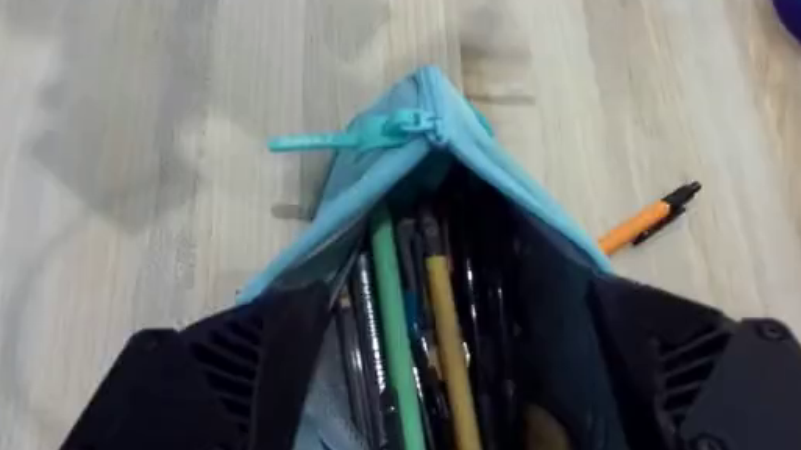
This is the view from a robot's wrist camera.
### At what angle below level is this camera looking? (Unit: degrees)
65

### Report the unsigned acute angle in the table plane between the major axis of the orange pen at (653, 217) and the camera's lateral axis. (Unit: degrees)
34

